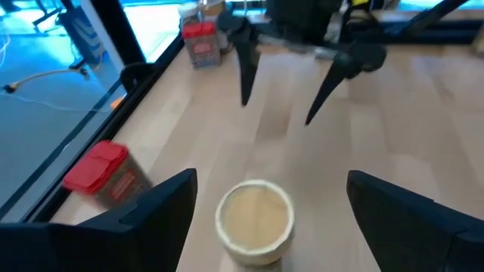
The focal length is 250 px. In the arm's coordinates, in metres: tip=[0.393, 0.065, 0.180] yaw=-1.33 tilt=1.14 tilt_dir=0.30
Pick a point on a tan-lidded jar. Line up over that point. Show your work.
Tan-lidded jar: pixel (255, 219)
Spot straight below the gripper: (273, 248)
Error right in the image ≈ -0.011 m
Error up in the image ≈ 0.020 m
Image right, in the arm's axes = (cos(yaw), sin(yaw)) = (cos(-1.33), sin(-1.33)) = (0.238, -0.971)
Image up, in the arm's axes = (-sin(yaw), cos(yaw)) = (0.971, 0.238)
Move = error right · image right + error up · image up = -0.011 · (0.238, -0.971) + 0.020 · (0.971, 0.238) = (0.017, 0.015) m
Target = tip + move = (0.393, 0.065) + (0.017, 0.015) = (0.410, 0.080) m
Length of the move = √(0.017² + 0.015²) = 0.023 m
Lined up before the move (within 0.02 m)? 0.023 ≥ 0.02, so no
